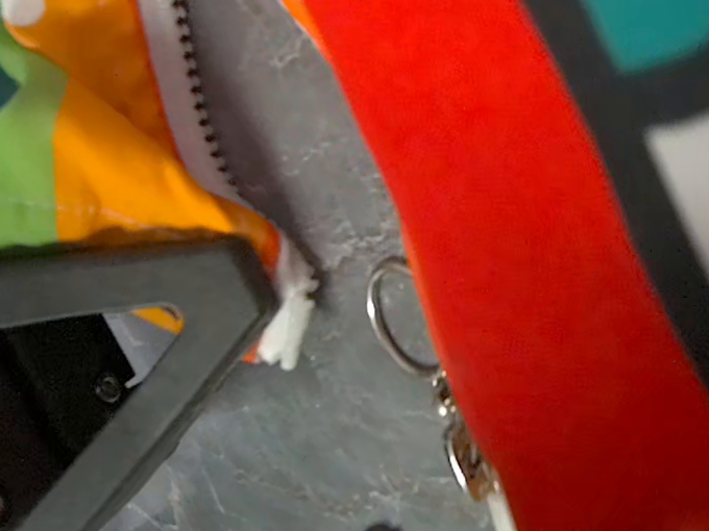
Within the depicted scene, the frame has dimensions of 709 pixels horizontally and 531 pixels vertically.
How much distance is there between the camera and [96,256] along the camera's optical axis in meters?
0.15

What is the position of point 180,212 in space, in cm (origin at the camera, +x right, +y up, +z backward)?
(-3.1, 1.0, -14.6)

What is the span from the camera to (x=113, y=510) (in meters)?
0.17

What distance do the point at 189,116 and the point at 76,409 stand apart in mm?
65

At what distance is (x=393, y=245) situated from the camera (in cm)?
12.5

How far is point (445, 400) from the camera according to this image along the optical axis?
0.12 meters

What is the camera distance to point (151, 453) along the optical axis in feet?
0.51

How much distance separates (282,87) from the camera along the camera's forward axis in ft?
0.44

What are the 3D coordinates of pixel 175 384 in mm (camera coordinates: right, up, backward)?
(-31, -20, -149)

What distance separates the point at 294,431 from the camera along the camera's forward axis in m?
0.18

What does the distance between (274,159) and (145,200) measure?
2.4cm

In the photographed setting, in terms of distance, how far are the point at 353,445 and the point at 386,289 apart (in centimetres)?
4.4

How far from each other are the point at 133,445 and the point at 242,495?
79 millimetres

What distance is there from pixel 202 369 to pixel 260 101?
0.159 ft

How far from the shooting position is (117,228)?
0.15 metres

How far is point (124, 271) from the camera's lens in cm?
14.5

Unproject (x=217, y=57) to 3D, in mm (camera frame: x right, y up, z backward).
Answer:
(-26, 40, -149)
